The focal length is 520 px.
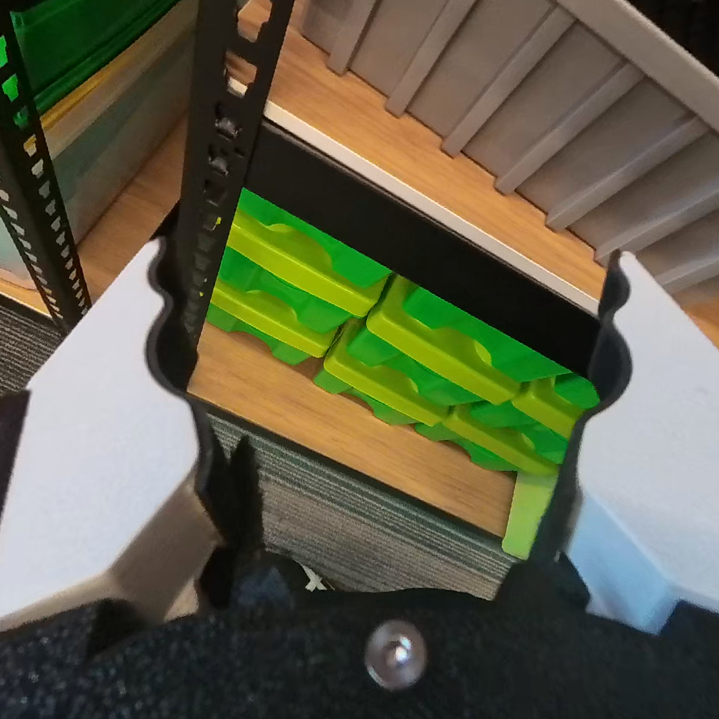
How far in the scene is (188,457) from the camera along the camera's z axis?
0.08m

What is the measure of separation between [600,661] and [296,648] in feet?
0.10

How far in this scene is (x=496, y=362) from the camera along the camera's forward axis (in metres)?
0.53

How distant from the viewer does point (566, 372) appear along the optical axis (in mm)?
483

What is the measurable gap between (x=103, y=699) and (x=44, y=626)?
0.047ft

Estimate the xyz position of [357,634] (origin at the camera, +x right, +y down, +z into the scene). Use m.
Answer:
(0.000, 0.026, 0.055)

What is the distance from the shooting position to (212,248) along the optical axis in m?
0.33

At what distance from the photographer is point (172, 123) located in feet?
2.63

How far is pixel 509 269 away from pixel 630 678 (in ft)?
0.69

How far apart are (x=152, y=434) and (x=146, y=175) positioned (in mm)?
835

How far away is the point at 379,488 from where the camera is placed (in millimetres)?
919

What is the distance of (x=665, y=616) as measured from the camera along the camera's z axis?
63mm

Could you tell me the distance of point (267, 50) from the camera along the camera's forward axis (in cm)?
17.6

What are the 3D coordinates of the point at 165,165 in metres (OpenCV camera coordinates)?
(-0.309, -0.316, 0.813)

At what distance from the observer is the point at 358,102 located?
0.726 ft

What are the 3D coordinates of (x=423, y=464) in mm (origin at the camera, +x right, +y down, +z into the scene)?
(104, 157, 861)
